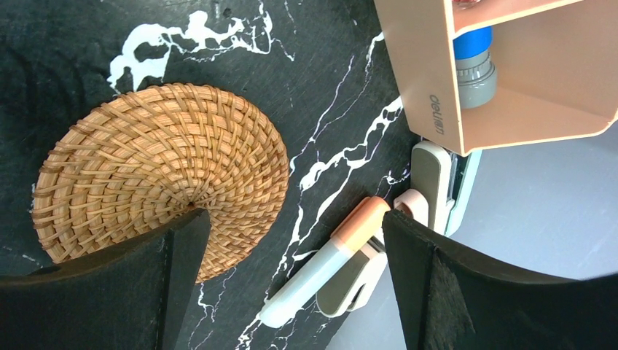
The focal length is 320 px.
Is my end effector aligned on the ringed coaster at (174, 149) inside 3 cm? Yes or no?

no

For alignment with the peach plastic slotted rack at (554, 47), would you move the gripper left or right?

right

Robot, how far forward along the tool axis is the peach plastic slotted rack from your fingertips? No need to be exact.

about 7 cm

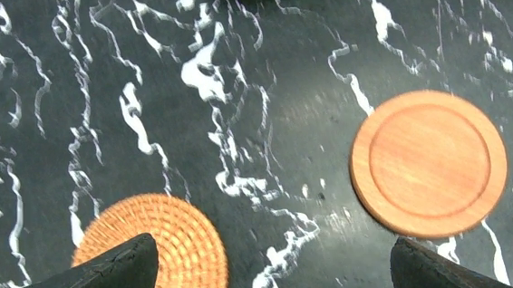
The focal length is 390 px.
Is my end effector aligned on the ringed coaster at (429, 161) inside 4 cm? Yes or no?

no

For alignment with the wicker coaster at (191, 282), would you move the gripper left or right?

left

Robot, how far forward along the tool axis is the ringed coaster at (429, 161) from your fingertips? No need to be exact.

about 8 cm

